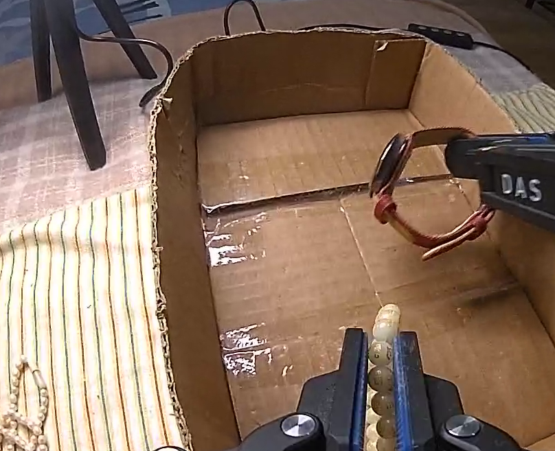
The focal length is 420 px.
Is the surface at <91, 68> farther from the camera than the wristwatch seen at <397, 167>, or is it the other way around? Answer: the surface at <91, 68>
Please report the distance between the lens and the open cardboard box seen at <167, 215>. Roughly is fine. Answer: 16 cm
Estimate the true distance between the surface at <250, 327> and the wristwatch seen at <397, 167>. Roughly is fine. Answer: 10 cm
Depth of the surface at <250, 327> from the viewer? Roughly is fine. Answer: 19 cm
